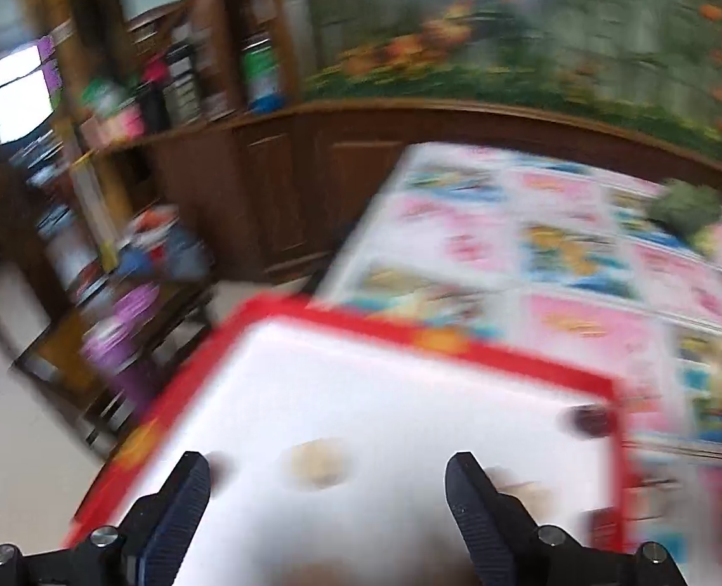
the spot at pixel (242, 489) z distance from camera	18.3 cm
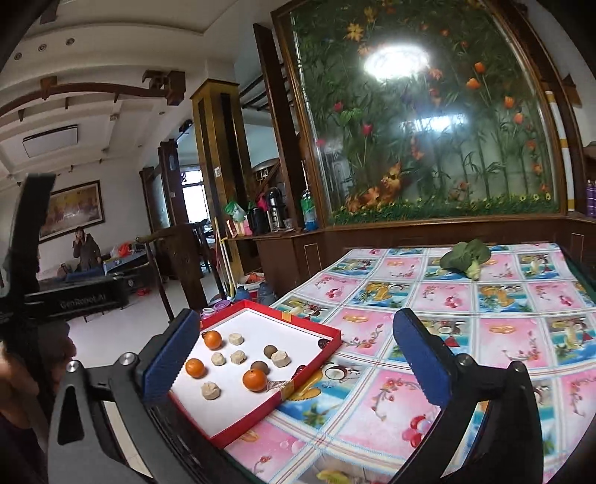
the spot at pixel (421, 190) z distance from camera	128.3 cm
